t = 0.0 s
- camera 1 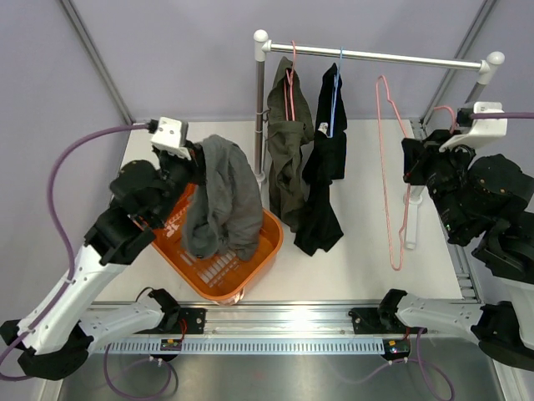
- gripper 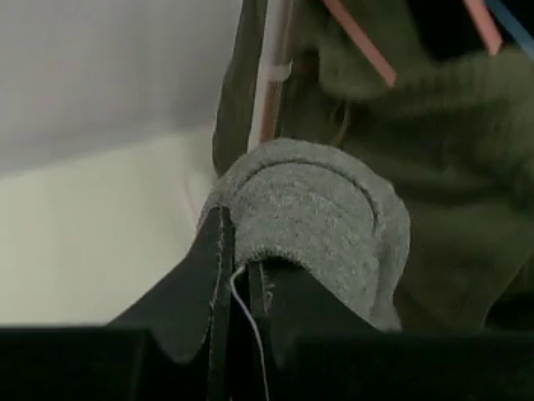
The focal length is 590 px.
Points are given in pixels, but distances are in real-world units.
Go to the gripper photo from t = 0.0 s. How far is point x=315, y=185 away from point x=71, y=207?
Roughly 25 inches.
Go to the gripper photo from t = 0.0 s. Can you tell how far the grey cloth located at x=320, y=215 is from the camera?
Around 5 inches.
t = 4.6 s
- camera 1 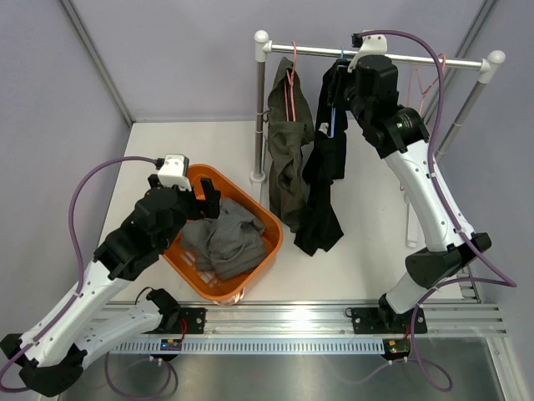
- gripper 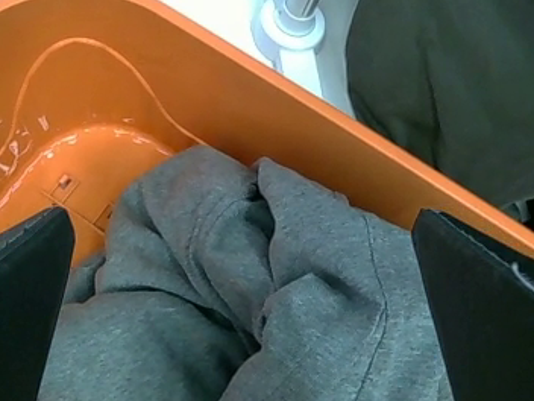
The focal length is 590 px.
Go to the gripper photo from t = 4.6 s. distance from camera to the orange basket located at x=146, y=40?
12 inches, roughly.
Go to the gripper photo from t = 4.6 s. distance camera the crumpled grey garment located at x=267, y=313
Close to 10 inches.
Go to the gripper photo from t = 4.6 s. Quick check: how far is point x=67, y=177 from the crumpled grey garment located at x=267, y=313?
Close to 9 inches.
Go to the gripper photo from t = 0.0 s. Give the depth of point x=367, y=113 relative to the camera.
Looks like 15 inches.
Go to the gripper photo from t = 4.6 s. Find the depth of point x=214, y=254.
It's 11 inches away.
